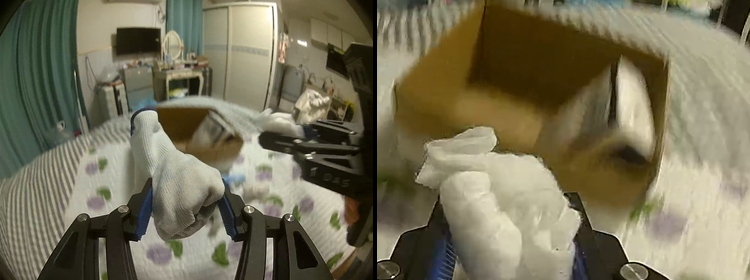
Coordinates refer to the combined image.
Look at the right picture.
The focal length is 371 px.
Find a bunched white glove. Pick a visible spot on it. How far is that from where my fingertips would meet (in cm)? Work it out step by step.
Where the fingertips would meet: at (511, 206), depth ≈ 12.9 cm
Bunched white glove: at (510, 218), depth ≈ 9.5 cm
Forward = object depth - fingertip depth = 9.5 - 12.9 = -3.4 cm
Right of the fingertips ≈ -0.1 cm
Down from the fingertips ≈ -0.6 cm
Straight-line distance = √(forward² + right² + down²) = √((-3.4)² + (-0.1)² + (-0.6)²) = 3.5 cm
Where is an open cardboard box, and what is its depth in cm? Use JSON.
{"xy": [540, 92], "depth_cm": 45.3}
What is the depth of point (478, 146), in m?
0.128
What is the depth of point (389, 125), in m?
0.402
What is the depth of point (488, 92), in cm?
45.8
